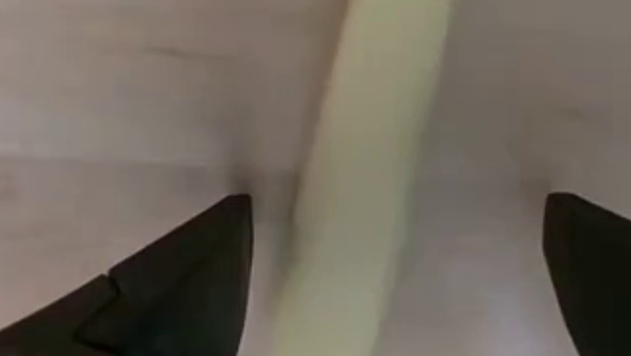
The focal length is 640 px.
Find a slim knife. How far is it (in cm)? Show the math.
Pixel: (372, 149)
Edges: (329, 81), (430, 102)
Apparent size = √((430 − 329)² + (102 − 81)²) = 103 px
Physical size ≈ 1.6 cm
Distance from the camera = focal length × physical size ÷ apparent size = 640 × 1.6 ÷ 103 = 9.9 cm
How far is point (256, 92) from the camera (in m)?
0.103
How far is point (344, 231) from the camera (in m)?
0.114
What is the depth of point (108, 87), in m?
0.102
